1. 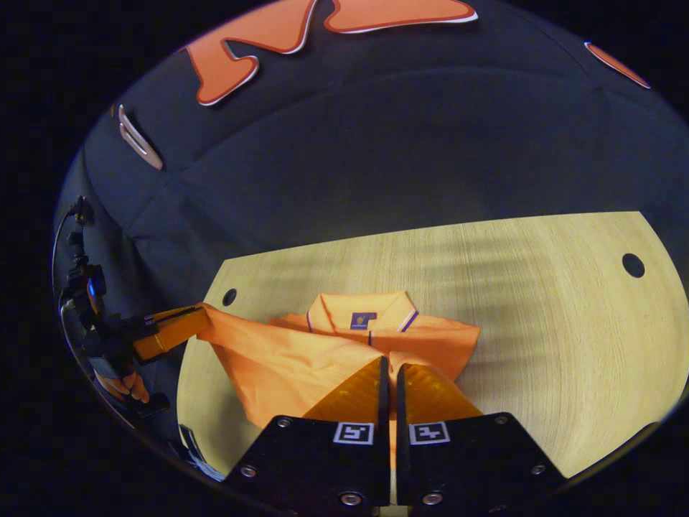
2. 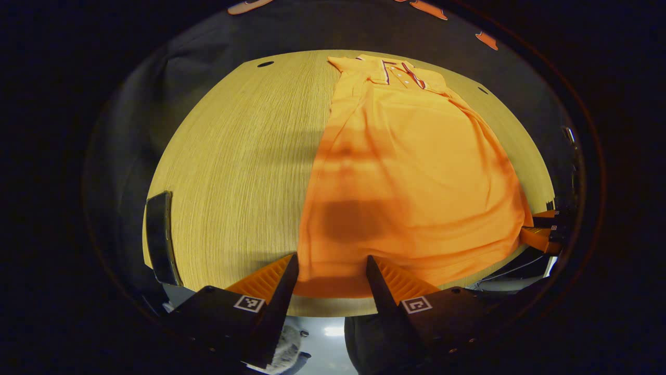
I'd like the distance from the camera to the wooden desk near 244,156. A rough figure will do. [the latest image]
19 cm
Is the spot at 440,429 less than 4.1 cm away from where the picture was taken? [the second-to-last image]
nope
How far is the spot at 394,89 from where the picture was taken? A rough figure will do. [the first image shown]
18 cm
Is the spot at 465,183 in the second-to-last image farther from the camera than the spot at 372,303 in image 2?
yep
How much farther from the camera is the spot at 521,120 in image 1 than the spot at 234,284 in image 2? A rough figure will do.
8 cm
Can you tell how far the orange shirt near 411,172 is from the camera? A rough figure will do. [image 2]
18 cm
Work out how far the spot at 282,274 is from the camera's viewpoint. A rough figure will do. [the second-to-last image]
46 cm
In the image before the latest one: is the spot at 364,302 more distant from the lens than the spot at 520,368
yep
